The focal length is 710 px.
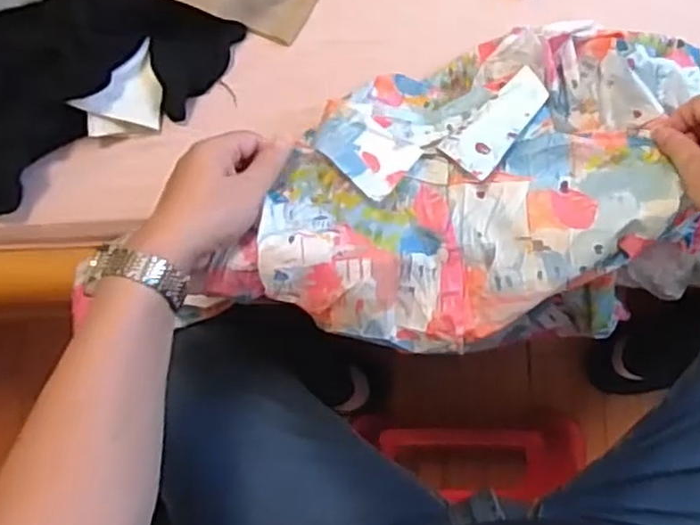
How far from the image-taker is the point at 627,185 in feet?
1.744

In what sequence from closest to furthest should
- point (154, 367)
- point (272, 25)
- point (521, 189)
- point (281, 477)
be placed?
point (154, 367)
point (521, 189)
point (281, 477)
point (272, 25)

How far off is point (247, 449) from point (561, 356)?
0.624 m

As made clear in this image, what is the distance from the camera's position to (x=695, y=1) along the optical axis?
2.301 feet

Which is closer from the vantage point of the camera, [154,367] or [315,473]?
[154,367]

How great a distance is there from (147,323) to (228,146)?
5.82 inches

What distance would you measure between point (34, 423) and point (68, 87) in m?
0.330

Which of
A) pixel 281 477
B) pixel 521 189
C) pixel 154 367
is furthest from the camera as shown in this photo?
pixel 281 477

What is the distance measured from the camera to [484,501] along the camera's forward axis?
565 mm

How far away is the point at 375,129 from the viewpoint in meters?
0.577

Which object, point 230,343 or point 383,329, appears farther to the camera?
point 230,343

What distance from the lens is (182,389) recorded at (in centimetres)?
66.4

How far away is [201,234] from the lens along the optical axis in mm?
532

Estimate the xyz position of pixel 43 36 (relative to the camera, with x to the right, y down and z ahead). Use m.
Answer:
(-0.251, -0.191, 0.640)

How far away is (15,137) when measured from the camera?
0.664m

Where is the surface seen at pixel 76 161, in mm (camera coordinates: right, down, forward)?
(-253, -98, 728)

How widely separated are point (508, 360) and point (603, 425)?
17.9 cm

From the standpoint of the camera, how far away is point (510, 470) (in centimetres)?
103.1

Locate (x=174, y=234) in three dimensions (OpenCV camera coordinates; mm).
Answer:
(-117, -20, 519)

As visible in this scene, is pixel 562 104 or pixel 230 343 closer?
pixel 562 104

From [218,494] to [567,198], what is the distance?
0.381m

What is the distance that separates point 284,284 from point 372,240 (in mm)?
75

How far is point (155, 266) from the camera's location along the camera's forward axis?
1.660 ft
